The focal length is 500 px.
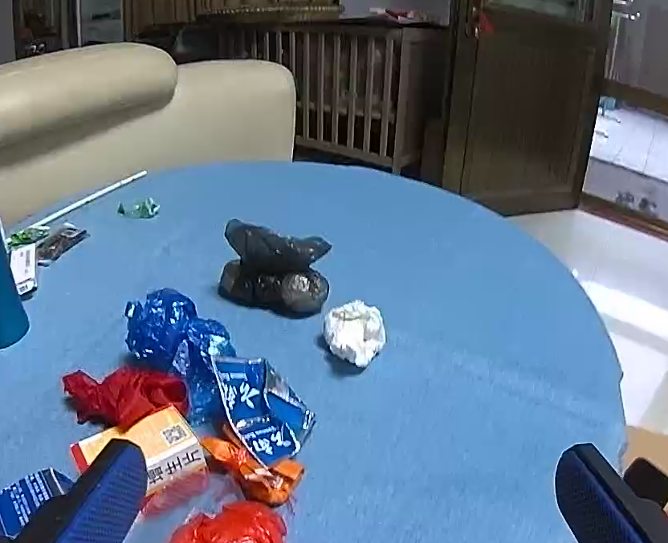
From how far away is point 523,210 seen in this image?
2.420m

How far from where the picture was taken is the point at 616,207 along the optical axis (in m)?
2.558

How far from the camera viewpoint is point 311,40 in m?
2.372

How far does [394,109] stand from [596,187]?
1.477 meters

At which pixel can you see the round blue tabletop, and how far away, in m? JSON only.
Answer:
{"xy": [459, 456], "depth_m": 0.340}

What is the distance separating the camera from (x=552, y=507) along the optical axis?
0.963 ft

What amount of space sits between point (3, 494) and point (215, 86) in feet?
3.180

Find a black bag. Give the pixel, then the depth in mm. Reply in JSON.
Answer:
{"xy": [270, 267], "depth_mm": 482}

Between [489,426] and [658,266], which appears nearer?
[489,426]

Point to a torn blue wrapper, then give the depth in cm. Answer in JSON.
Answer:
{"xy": [260, 412], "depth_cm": 34.2}

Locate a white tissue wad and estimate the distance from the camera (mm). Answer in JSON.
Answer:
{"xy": [354, 334], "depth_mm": 427}

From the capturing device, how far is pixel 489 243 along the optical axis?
660 millimetres

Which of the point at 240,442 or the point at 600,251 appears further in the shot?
the point at 600,251

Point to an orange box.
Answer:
(148,456)

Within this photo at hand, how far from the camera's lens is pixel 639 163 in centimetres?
255.2

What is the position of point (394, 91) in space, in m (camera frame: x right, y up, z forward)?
(0.289, 0.870, 2.240)

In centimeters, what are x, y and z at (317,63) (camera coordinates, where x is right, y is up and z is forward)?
(-9.0, 110.1, 241.6)

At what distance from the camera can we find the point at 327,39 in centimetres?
231.4

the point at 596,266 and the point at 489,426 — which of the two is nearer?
the point at 489,426

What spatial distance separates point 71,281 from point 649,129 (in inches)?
119.25

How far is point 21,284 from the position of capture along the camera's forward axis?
513 mm

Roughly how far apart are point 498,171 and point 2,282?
86.21 inches
